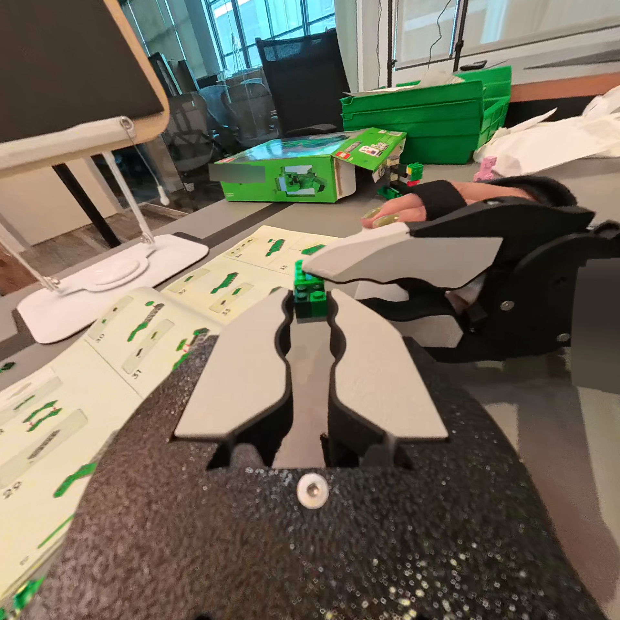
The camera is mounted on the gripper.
the instruction booklet @ (201, 295) camera distance:
30.4 cm
the spot at pixel (616, 470) camera distance:
13.2 cm
the spot at pixel (261, 13) camera distance:
406.6 cm
the spot at pixel (64, 155) camera distance:
28.2 cm
the spot at pixel (436, 550) camera distance:
4.3 cm
the spot at pixel (319, 44) camera distance:
119.2 cm
the spot at pixel (512, 170) camera distance:
40.3 cm
